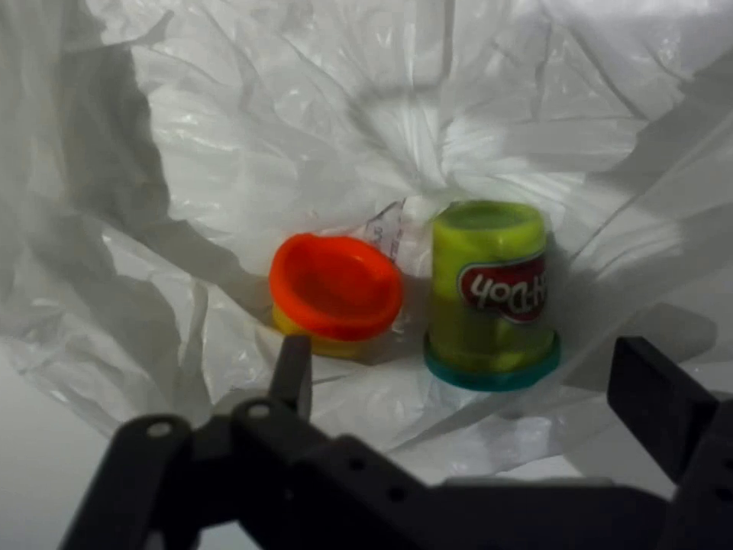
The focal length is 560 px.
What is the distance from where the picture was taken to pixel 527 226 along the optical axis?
189mm

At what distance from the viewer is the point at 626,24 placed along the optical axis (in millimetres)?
171

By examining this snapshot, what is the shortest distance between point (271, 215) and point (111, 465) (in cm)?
14.3

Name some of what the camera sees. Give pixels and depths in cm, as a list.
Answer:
- white plastic bag [295, 152]: 21.2 cm
- orange-lidded tub [336, 288]: 21.7 cm
- green tub [489, 298]: 19.0 cm

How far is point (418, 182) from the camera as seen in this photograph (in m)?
0.21

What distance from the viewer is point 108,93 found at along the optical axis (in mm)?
206

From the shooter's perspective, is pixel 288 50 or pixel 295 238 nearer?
pixel 288 50

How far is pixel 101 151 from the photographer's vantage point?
216 millimetres

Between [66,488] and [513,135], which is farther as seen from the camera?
[66,488]

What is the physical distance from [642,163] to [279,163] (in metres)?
0.13

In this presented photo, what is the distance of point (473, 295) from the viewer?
19.1cm

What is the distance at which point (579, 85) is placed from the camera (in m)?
0.18

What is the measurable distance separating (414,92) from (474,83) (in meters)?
0.02

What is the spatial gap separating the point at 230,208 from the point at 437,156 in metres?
0.09

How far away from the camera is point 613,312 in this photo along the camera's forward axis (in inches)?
8.36

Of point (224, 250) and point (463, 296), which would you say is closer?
point (463, 296)

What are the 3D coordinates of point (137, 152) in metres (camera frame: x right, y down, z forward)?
(-0.092, -0.049, 0.223)

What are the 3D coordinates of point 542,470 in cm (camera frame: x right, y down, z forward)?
(8.6, 9.6, 27.6)
